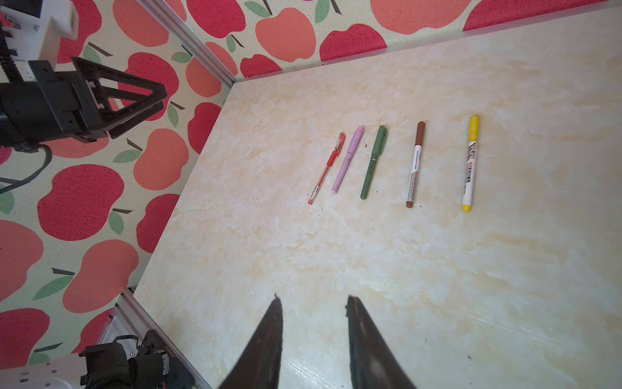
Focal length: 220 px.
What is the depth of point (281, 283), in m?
0.404
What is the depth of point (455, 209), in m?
0.313
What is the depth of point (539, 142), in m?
0.294
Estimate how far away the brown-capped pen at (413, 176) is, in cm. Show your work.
Physical size ~ 14.3 cm
Opposite edges: (409, 207), (421, 121)
Apparent size = sqrt((421 - 409)**2 + (207 - 121)**2) = 87 px
Distance from the camera = focal length * physical size / apparent size = 220 * 14.3 / 87 = 36.2 cm
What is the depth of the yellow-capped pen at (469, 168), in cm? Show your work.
Physical size ~ 14.3 cm
Opposite edges: (466, 211), (475, 115)
Apparent size = sqrt((475 - 466)**2 + (211 - 115)**2) = 96 px
Distance from the camera = focal length * physical size / apparent size = 220 * 14.3 / 96 = 32.8 cm
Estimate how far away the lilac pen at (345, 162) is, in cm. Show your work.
Physical size ~ 13.8 cm
Opposite edges: (333, 193), (361, 126)
Apparent size = sqrt((361 - 333)**2 + (193 - 126)**2) = 73 px
Distance from the camera = focal length * physical size / apparent size = 220 * 13.8 / 73 = 41.6 cm
